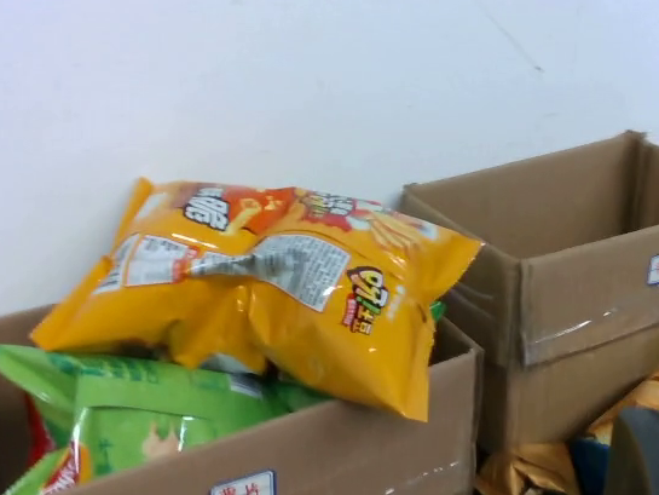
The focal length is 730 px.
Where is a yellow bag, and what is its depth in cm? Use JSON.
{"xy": [317, 282], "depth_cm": 42.0}
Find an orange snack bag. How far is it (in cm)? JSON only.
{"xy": [140, 298], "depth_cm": 42.9}
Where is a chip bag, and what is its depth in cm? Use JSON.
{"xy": [137, 410], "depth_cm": 40.8}
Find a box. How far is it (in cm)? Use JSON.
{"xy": [620, 265], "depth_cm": 55.2}
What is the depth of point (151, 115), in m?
0.546
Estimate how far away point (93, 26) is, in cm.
50.3
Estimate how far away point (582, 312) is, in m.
0.556
